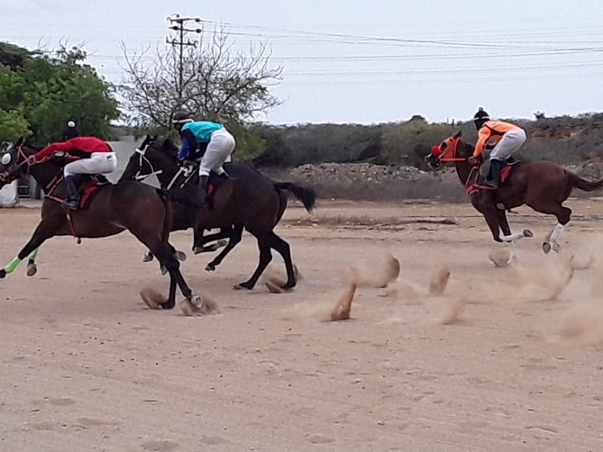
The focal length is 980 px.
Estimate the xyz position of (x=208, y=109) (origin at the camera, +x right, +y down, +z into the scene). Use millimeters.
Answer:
(-4345, -5412, 45627)

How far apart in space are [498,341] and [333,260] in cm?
780

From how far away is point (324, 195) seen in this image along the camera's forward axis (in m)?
41.2

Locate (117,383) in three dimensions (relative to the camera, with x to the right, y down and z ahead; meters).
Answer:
(-1.38, 1.19, 7.40)

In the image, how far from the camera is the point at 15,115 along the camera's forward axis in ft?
128

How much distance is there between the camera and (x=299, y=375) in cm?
749

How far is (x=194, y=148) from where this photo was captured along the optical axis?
12696mm

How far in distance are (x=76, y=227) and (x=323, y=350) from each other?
4.20 meters

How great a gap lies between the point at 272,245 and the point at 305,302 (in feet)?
6.02

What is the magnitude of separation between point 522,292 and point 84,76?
35.0 metres

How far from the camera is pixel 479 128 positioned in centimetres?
1591

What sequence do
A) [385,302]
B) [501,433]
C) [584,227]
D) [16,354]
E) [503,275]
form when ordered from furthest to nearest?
[584,227] → [503,275] → [385,302] → [16,354] → [501,433]

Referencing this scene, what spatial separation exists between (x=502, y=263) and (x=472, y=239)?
484cm

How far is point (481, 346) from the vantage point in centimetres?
849

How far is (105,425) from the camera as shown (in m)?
6.22

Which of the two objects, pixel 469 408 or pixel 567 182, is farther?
pixel 567 182

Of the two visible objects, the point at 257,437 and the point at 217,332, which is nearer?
the point at 257,437

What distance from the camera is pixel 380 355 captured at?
8.18 meters

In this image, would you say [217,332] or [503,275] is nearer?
[217,332]

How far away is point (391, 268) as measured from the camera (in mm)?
13187

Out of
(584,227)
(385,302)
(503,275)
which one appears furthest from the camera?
(584,227)

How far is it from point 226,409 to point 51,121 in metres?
36.7

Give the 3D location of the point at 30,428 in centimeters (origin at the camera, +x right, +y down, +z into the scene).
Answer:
(-171, 128, 618)
